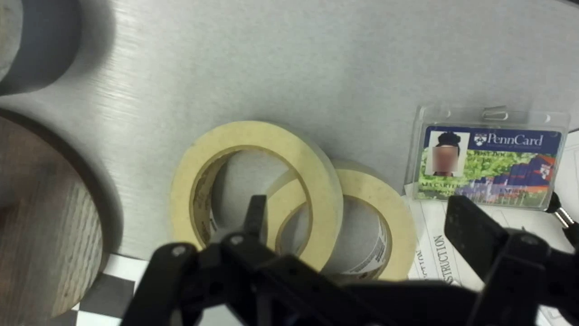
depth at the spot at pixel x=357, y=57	21.7 cm
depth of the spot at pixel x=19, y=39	16.7 cm
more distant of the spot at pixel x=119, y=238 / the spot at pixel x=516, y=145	The spot at pixel x=119, y=238
